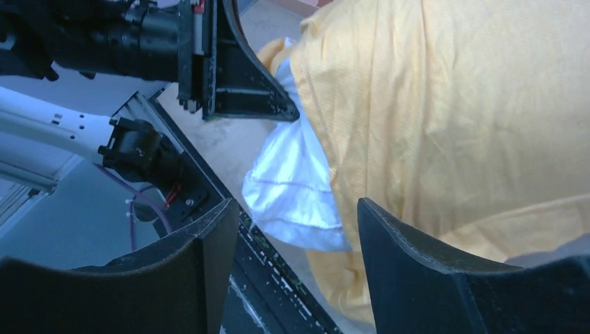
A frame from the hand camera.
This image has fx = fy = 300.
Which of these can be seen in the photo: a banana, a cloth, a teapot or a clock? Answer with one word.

Cloth

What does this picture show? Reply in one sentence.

A close view from a gripper camera shows a black robotic gripper at a piece of white fabric beside a large yellowish cloth, with dark gripper fingers along the bottom edge.

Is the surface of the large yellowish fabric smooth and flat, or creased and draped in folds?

Creased and draped in folds

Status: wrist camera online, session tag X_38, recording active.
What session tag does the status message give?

X_38

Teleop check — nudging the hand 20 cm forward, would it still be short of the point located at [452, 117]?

No

